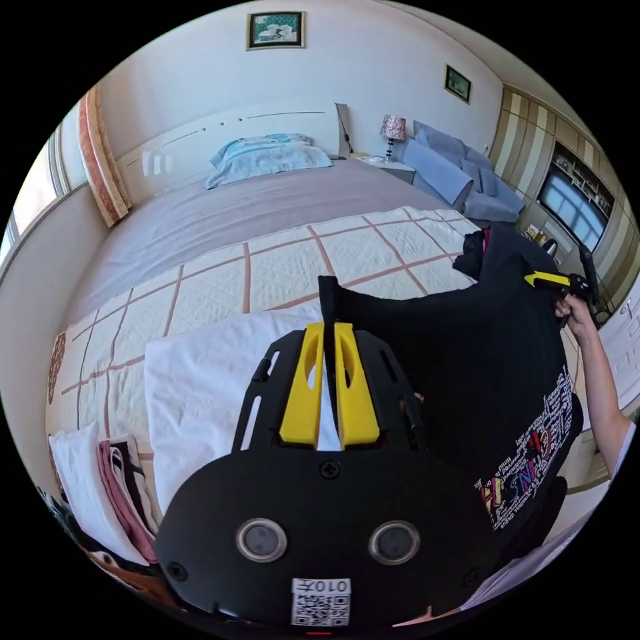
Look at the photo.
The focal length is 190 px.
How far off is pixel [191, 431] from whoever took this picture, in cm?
15.6 cm

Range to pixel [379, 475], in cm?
4.4 cm

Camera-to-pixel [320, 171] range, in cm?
81.7 cm

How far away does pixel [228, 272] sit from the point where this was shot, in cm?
36.5 cm

